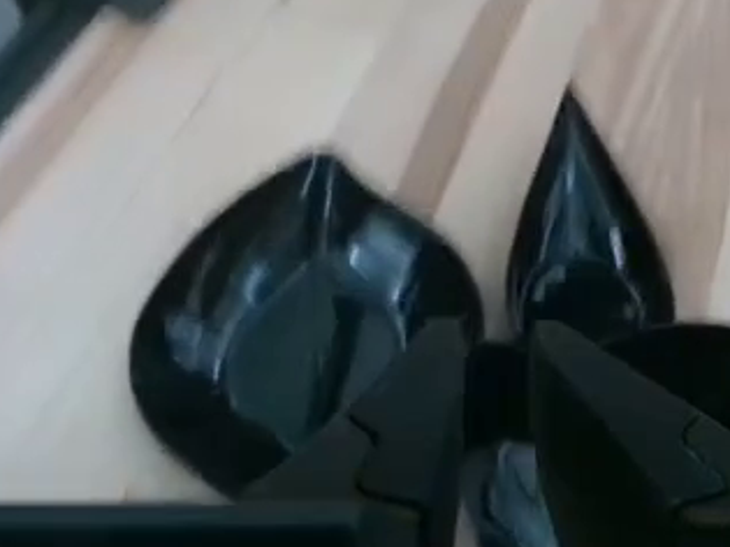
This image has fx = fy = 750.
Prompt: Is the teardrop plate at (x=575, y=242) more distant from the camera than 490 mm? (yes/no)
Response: No

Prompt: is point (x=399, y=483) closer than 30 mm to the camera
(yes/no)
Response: No

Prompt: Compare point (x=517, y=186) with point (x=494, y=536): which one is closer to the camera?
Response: Point (x=494, y=536)

